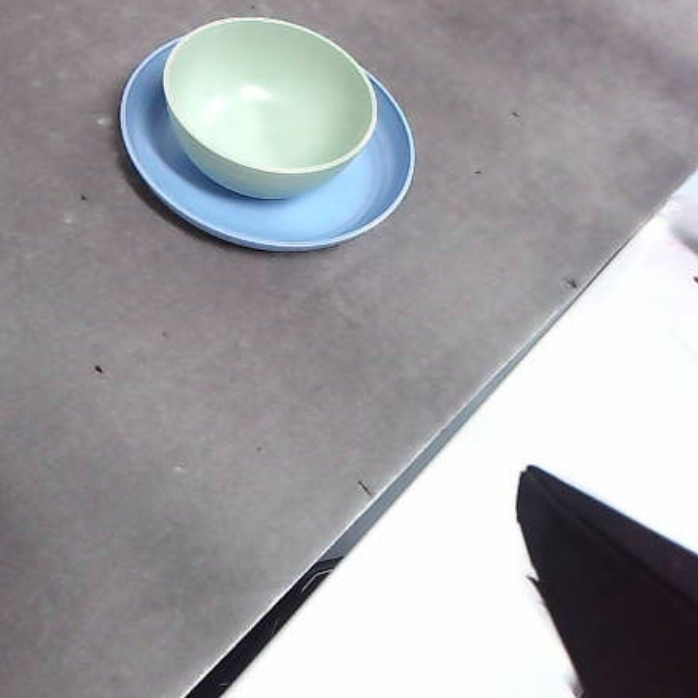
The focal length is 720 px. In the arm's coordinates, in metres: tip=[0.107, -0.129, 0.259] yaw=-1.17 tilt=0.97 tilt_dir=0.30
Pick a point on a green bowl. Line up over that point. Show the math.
Green bowl: at (271, 105)
Where the gripper would land: (181, 694)
Error right in the image ≈ 0.044 m
Error up in the image ≈ 0.376 m
Image right, in the arm's axes = (cos(yaw), sin(yaw)) = (cos(-1.17), sin(-1.17)) = (0.390, -0.921)
Image up, in the arm's axes = (-sin(yaw), cos(yaw)) = (0.921, 0.390)
Move = error right × image right + error up × image up = 0.044 × (0.390, -0.921) + 0.376 × (0.921, 0.390) = (0.363, 0.106) m
Goal = tip + move = (0.107, -0.129) + (0.363, 0.106) = (0.470, -0.023) m
Distance to move = √(0.363² + 0.106²) = 0.378 m
Already lined up (within 0.02 m)? 0.378 ≥ 0.02, so no
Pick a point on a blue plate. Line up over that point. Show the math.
Blue plate: at (342, 209)
Where the gripper would land: (181, 694)
Error right in the image ≈ 0.091 m
Error up in the image ≈ 0.287 m
Image right, in the arm's axes = (cos(yaw), sin(yaw)) = (cos(-1.17), sin(-1.17)) = (0.390, -0.921)
Image up, in the arm's axes = (-sin(yaw), cos(yaw)) = (0.921, 0.390)
Move = error right × image right + error up × image up = 0.091 × (0.390, -0.921) + 0.287 × (0.921, 0.390) = (0.300, 0.028) m
Goal = tip + move = (0.107, -0.129) + (0.300, 0.028) = (0.407, -0.101) m
Distance to move = √(0.300² + 0.028²) = 0.301 m
Already lined up (within 0.02 m)? 0.301 ≥ 0.02, so no
